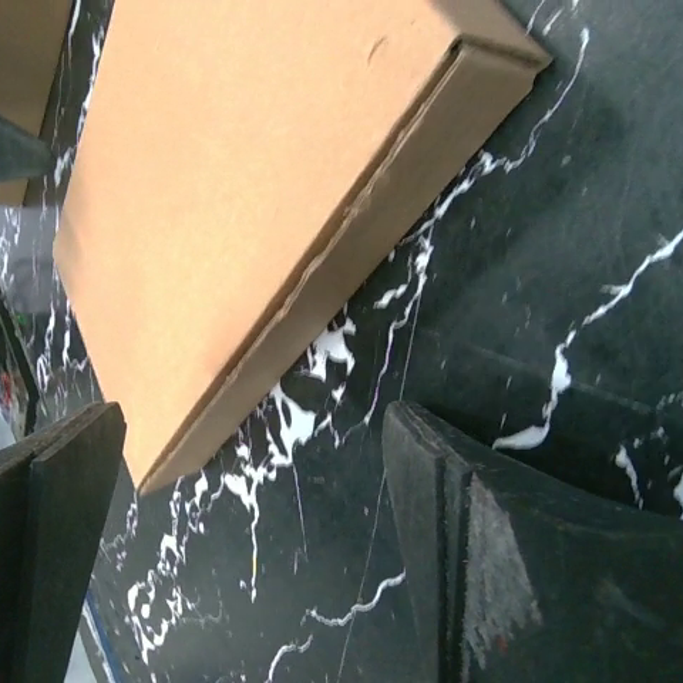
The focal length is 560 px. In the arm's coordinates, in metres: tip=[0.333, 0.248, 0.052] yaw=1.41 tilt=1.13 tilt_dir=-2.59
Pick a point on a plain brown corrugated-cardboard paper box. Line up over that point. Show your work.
Plain brown corrugated-cardboard paper box: at (266, 145)
Going straight down, the gripper lands at: (345, 393)
Gap right in the image ≈ 0.009 m (measured in the arm's xy plane; from this camera angle, the point appears left of the landing spot)
Gap up in the image ≈ 0.066 m
Image right, in the arm's axes = (cos(yaw), sin(yaw)) = (cos(1.41), sin(1.41)) = (0.160, 0.987)
Image up, in the arm's axes = (-sin(yaw), cos(yaw)) = (-0.987, 0.160)
Move = gap right × image right + gap up × image up = 0.009 × (0.160, 0.987) + 0.066 × (-0.987, 0.160) = (-0.064, 0.019) m
New position = tip + move = (0.333, 0.248) + (-0.064, 0.019) = (0.269, 0.267) m
Length of the move = √((-0.064)² + 0.019²) = 0.067 m
Lined up before moving (within 0.02 m)? 0.067 ≥ 0.02, so no
